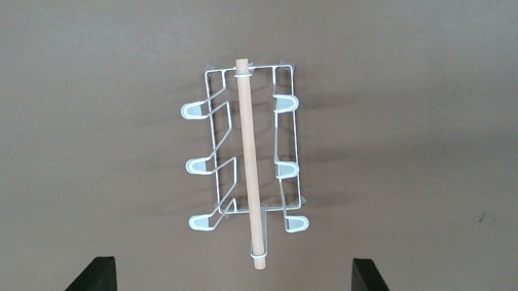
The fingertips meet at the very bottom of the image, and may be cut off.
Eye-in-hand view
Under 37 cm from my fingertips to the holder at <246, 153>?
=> Yes.
